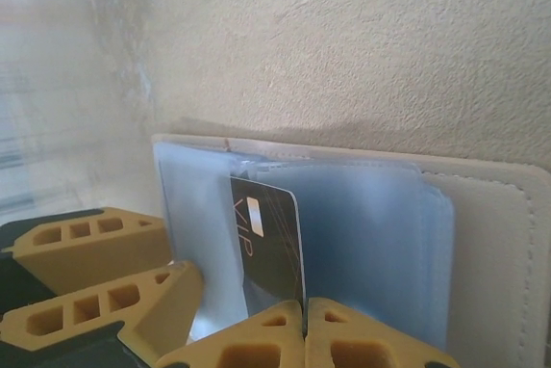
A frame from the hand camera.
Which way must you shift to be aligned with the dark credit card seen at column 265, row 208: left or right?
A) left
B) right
A
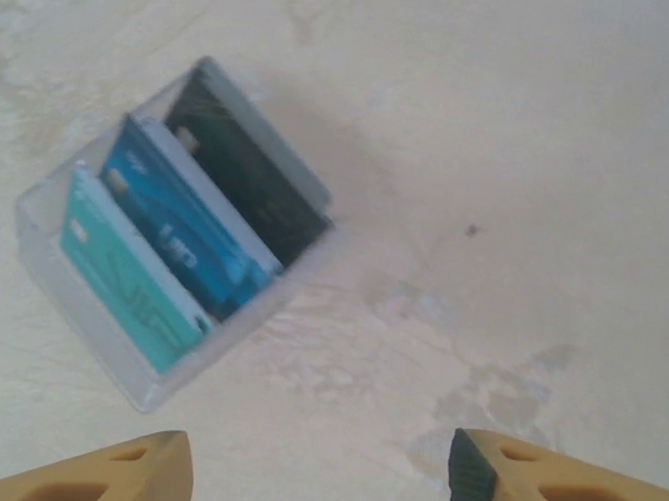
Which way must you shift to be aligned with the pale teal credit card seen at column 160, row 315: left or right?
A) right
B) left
B
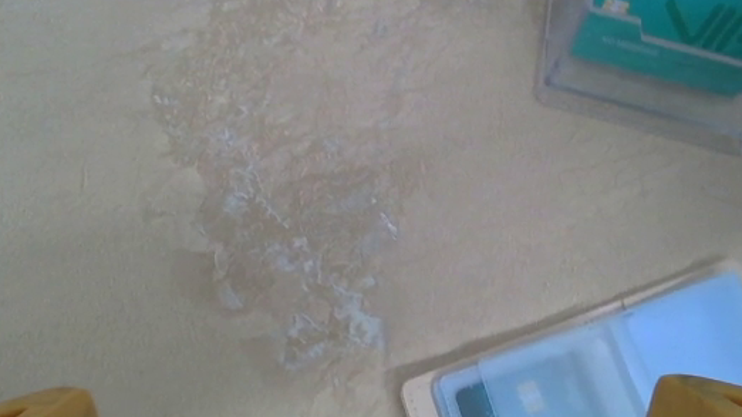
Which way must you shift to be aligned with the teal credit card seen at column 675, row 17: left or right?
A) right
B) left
A
